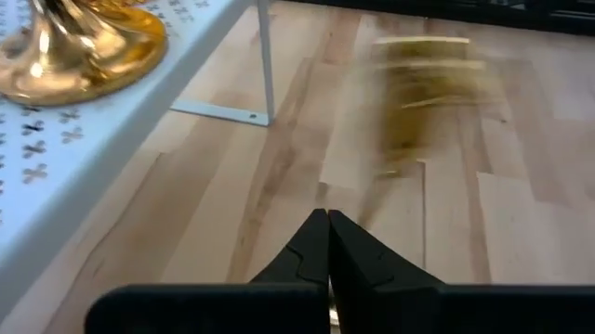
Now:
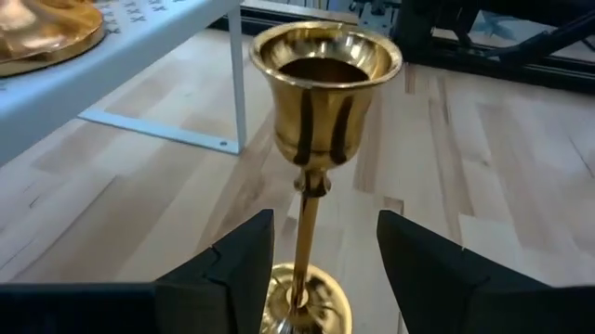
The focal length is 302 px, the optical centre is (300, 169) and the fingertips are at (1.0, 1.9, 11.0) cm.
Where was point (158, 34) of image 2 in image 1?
[209, 33]
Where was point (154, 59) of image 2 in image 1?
[208, 55]
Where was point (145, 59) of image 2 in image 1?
[203, 60]
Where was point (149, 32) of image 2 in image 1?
[202, 33]
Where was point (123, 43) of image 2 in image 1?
[185, 46]
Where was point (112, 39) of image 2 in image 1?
[174, 43]
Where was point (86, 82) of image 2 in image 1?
[168, 90]
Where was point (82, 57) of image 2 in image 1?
[159, 66]
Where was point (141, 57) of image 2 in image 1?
[200, 56]
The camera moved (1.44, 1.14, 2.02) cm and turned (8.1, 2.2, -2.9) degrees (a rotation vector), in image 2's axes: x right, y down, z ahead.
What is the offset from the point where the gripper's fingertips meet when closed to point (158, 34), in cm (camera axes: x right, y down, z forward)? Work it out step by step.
Match in image 1: (209, 33)
Lens distortion: small
Without the rotation = (209, 33) rotated by (-8.1, -2.2, 2.9) degrees = (207, 76)
Disparity in x = 207 − 158 = 49 px
Pixels from centre = 207 − 300 = -93 px
Depth = (focal length × move right − pixels from centre × move ahead) / disparity = (302 × 1.44 − (-93) × 2.02) / 49 = (434.88 − (-187.86)) / 49 = 622.74 / 49 = 12.7 cm
Right of the camera = (x − centre x) × depth / focal length = (158 − 300) × 12.7 / 302 = -6.0 cm
Down from the camera = (y − centre y) × depth / focal length = (34 − 169) × 12.7 / 302 = -5.7 cm
Offset = (right, down, depth) − fingertips = (-6.0, -5.7, 12.7) − (1.0, 1.9, 11.0) = (-7.0, -7.6, 1.7) cm
Between the fingers? no
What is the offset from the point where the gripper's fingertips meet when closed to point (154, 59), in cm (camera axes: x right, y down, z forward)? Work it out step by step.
Match in image 1: (208, 55)
Lens distortion: small
Without the rotation = (208, 55) rotated by (-8.1, -2.2, 2.9) degrees = (204, 96)
Disparity in x = 204 − 154 = 50 px
Pixels from centre = 204 − 300 = -96 px
Depth = (focal length × move right − pixels from centre × move ahead) / disparity = (302 × 1.44 − (-96) × 2.02) / 50 = (434.88 − (-193.92)) / 50 = 628.8 / 50 = 12.6 cm
Right of the camera = (x − centre x) × depth / focal length = (154 − 300) × 12.6 / 302 = -6.1 cm
Down from the camera = (y − centre y) × depth / focal length = (59 − 169) × 12.6 / 302 = -4.6 cm
Offset = (right, down, depth) − fingertips = (-6.1, -4.6, 12.6) − (1.0, 1.9, 11.0) = (-7.1, -6.5, 1.6) cm
Between the fingers? no
